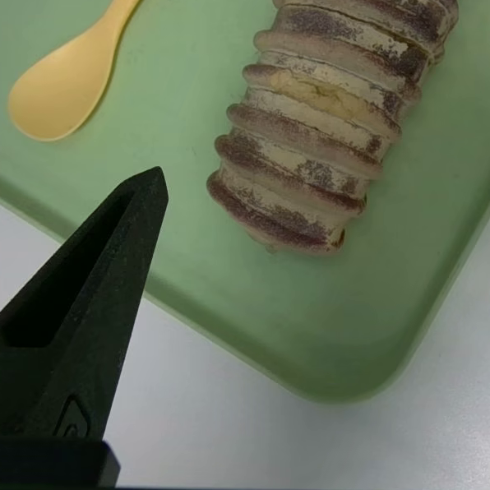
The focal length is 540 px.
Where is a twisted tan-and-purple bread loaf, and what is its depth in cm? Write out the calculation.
Pixel: (352, 42)
Edges: (258, 33), (418, 100)
Apparent size = sqrt((418 - 258)^2 + (100 - 33)^2) = 173 px
True size: about 6.5 cm
Depth = focal length * true size / apparent size = 540 * 6.5 / 173 = 20.3 cm
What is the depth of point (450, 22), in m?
0.205
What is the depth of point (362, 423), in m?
0.223
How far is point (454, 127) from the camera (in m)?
0.222
